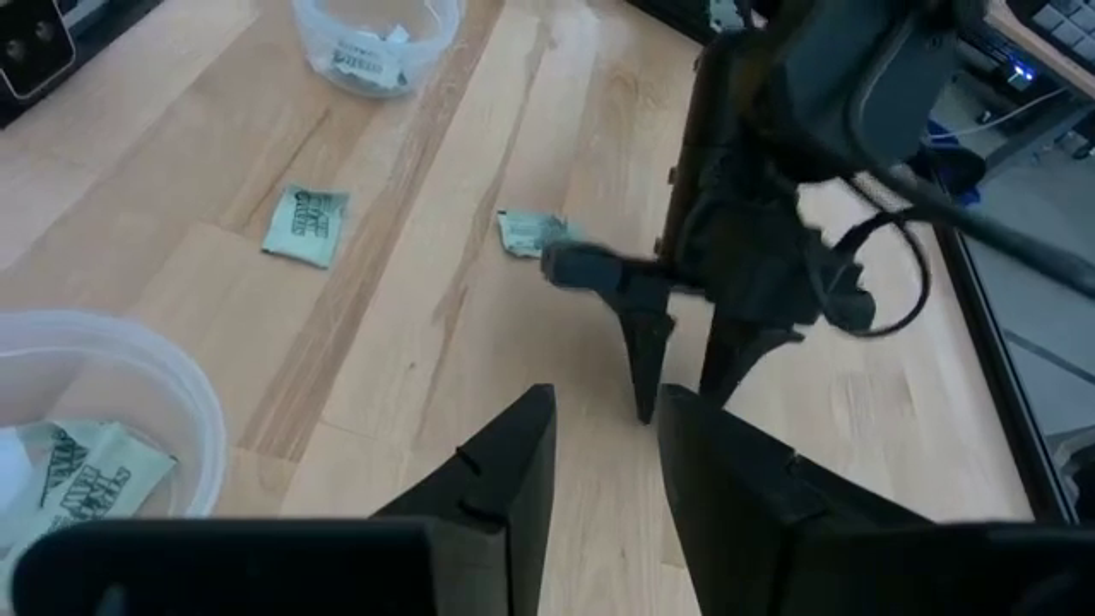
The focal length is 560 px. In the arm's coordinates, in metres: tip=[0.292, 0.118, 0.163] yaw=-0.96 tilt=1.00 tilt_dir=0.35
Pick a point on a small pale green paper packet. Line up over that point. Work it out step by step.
Small pale green paper packet: at (305, 225)
Where the gripper would land: (425, 559)
Gap right in the picture: about -0.088 m
Gap up in the picture: about 0.160 m
Picture right, in the arm's axes = (cos(yaw), sin(yaw)) = (cos(-0.96), sin(-0.96)) = (0.574, -0.819)
Picture up, in the arm's axes = (-sin(yaw), cos(yaw)) = (0.819, 0.574)
Move = gap right * picture right + gap up * picture up = -0.088 * (0.574, -0.819) + 0.160 * (0.819, 0.574) = (0.081, 0.164) m
New position = tip + move = (0.292, 0.118) + (0.081, 0.164) = (0.373, 0.282) m
Length of the move = sqrt(0.081^2 + 0.164^2) = 0.183 m
Lined up already (within 0.02 m)? 0.183 >= 0.02, so no
